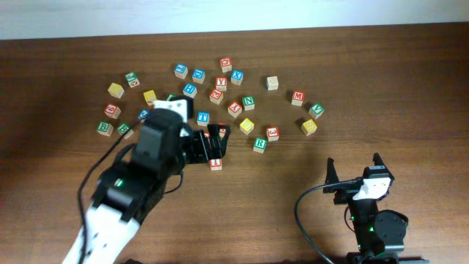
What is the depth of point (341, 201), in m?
0.74
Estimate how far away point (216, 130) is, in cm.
61.2
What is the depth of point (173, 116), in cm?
52.2
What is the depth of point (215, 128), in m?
0.61
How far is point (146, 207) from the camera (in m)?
0.47
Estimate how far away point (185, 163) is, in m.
0.60
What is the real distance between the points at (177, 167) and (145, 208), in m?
0.12
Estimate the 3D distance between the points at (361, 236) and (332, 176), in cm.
13.2
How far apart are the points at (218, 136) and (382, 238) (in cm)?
34.7
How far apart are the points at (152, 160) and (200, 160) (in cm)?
13.5
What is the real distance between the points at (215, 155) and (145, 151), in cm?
16.2
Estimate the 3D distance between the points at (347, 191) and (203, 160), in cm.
31.4
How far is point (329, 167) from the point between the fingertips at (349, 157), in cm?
5.5
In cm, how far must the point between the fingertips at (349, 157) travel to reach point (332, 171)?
7.3
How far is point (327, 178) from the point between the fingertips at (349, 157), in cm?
7.4
